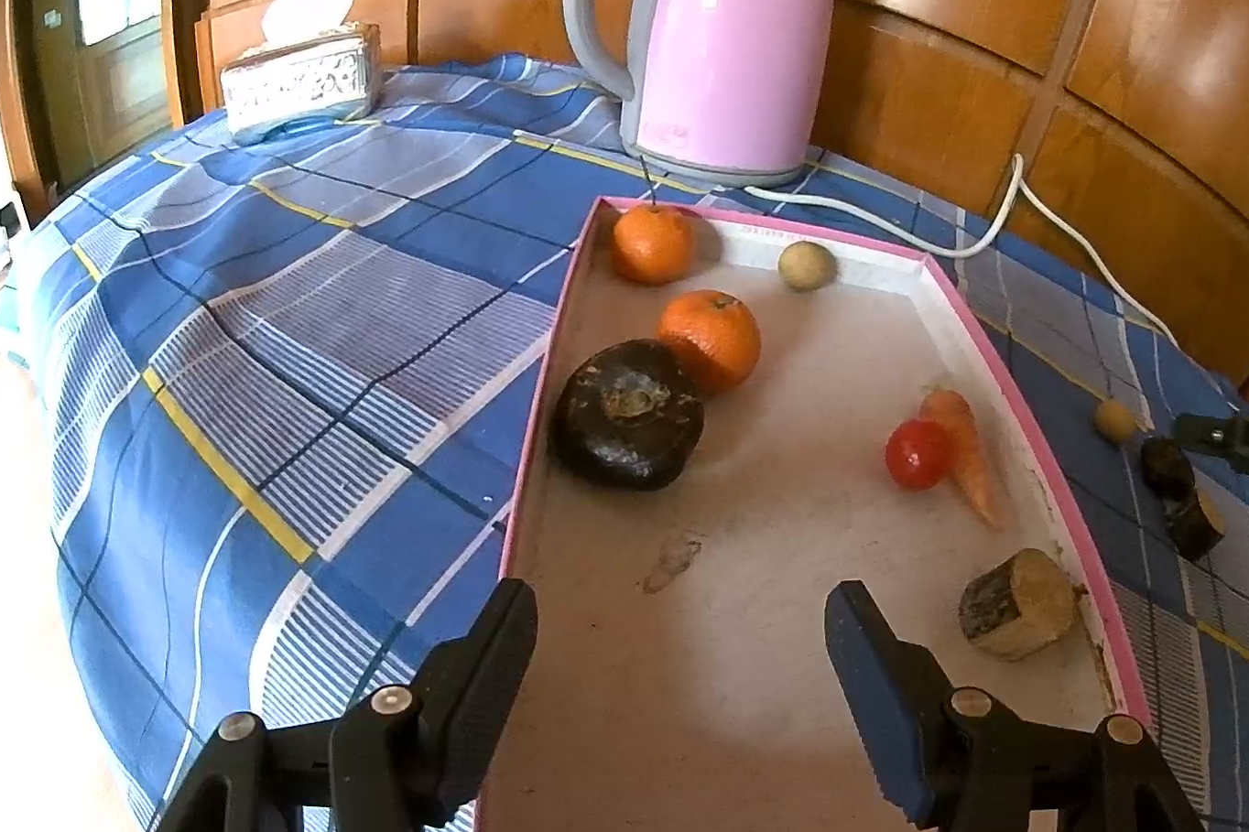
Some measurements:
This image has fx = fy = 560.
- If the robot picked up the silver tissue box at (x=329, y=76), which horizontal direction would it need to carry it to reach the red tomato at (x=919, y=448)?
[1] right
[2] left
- 1
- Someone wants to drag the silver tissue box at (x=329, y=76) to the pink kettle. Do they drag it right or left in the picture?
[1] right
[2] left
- 1
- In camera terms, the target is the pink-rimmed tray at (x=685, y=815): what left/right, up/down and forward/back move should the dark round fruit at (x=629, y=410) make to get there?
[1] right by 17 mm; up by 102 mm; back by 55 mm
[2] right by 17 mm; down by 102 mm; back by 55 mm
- 2
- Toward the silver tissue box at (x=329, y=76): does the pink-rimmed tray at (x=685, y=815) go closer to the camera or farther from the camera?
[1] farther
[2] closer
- 1
